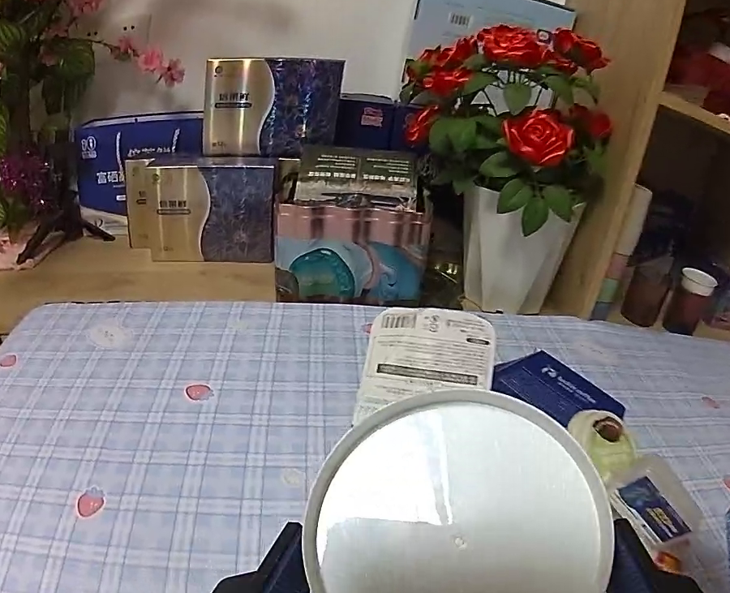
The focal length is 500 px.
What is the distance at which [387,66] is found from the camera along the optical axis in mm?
858

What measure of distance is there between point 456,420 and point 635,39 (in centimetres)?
68.6

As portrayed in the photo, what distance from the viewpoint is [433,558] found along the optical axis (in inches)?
3.81

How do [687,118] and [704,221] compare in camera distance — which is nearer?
[687,118]

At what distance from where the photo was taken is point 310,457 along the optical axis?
1.320ft

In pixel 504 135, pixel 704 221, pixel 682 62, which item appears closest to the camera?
pixel 504 135

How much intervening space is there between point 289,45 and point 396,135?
0.279m

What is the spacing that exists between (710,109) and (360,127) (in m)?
0.616

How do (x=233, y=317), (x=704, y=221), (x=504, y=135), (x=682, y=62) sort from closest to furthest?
(x=504, y=135), (x=233, y=317), (x=682, y=62), (x=704, y=221)

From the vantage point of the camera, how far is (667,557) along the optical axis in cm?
30.4

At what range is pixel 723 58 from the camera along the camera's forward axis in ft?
2.235

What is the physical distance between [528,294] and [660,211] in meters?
0.444

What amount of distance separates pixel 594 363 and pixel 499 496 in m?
0.545

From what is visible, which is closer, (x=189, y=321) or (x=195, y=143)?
(x=189, y=321)

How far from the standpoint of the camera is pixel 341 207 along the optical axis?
0.616m

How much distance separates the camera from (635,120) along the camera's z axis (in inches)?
21.93

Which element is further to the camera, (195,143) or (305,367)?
(195,143)

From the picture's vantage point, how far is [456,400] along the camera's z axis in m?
0.115

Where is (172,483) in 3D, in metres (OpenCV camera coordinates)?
(-0.161, 0.141, 0.363)

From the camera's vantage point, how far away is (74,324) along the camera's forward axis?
56.2 cm

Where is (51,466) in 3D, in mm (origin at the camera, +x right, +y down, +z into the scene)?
(-284, 129, 360)

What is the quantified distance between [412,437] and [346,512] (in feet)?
0.076

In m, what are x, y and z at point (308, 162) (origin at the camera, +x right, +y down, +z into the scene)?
(-0.091, -0.208, 0.756)
